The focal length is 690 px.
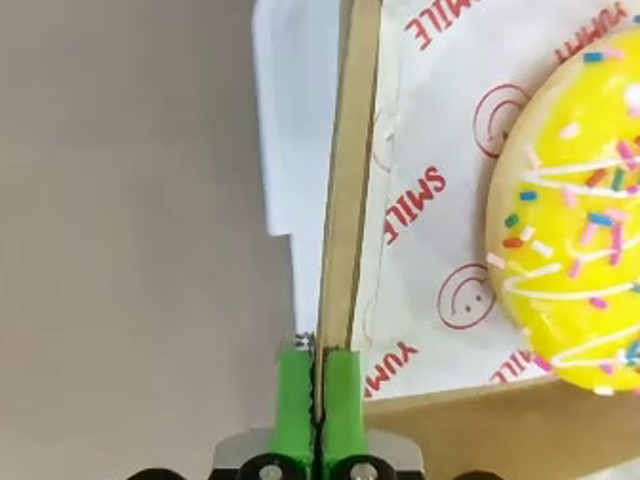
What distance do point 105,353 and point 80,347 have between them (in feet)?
0.063

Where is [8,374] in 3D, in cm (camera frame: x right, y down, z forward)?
(-23.8, 10.4, 48.8)

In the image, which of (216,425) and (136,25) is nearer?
(136,25)

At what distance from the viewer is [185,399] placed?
51.5cm

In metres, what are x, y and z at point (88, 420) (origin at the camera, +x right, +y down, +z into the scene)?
(-0.180, 0.142, 0.509)

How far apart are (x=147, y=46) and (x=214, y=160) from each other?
9.0 centimetres

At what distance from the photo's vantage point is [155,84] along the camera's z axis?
0.441 meters

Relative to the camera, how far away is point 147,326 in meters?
0.492

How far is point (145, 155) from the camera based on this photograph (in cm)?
45.5

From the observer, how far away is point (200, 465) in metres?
0.535

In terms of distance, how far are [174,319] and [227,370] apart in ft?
0.189

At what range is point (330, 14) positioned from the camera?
43.4 centimetres

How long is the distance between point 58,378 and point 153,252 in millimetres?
129

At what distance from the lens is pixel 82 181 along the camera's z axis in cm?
45.4

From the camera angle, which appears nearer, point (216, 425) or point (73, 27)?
point (73, 27)

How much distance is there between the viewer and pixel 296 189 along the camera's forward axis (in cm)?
46.1
